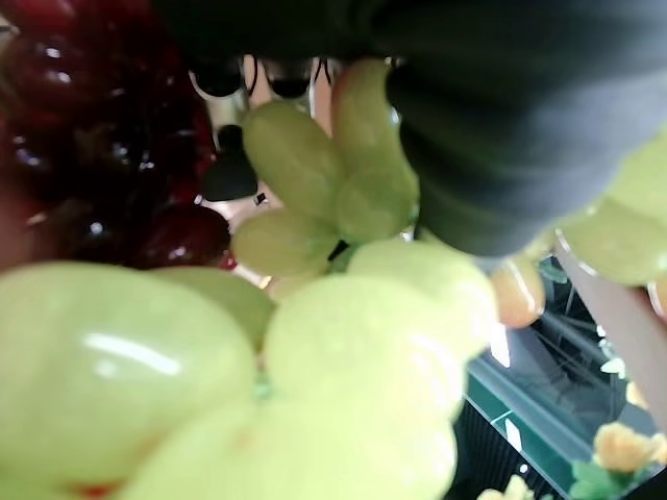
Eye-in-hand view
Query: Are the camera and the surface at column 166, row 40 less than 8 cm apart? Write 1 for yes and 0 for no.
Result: 0
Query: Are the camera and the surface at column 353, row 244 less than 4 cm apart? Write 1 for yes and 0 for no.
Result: 0
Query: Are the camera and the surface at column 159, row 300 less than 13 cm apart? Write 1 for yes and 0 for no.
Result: 1
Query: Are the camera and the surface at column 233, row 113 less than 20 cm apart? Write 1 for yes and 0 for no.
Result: 1
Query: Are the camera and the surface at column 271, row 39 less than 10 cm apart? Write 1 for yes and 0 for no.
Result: 1
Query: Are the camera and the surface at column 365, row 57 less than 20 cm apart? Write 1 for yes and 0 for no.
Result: 1
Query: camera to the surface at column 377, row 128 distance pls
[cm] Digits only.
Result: 8
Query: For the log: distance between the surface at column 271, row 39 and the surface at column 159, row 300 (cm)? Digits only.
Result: 6
